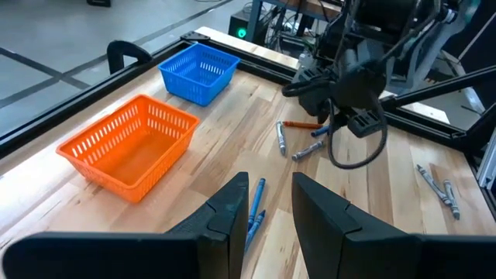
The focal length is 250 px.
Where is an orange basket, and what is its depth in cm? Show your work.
Position in the image: (125, 151)
Edges: (106, 116), (166, 170)
Apparent size = sqrt((166 - 106)**2 + (170 - 116)**2) = 81 px
True size ~ 11.5 cm
Distance from the camera = focal length * true size / apparent size = 250 * 11.5 / 81 = 35.5 cm
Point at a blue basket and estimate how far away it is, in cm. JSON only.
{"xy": [197, 70], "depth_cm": 59.6}
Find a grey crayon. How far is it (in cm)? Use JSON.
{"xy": [300, 154], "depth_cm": 44.6}
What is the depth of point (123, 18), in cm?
284.6
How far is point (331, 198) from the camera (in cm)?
7.9
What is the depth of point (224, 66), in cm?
57.9
